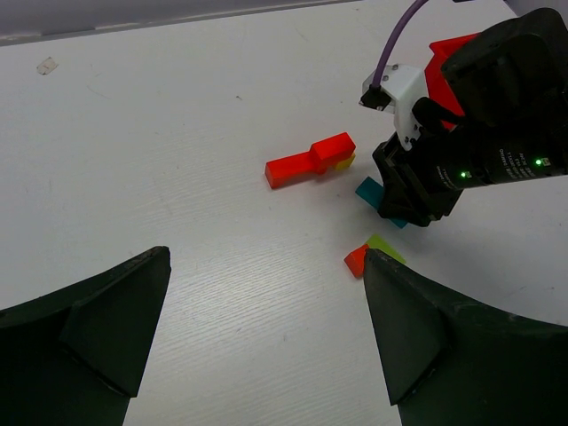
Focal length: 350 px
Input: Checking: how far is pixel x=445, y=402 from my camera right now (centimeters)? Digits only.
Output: 7.6
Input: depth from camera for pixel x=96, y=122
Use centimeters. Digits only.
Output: 44.6
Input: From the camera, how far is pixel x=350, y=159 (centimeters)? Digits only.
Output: 44.9
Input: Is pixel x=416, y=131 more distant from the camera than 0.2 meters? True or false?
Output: True.
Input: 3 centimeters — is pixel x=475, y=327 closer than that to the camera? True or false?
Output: False.
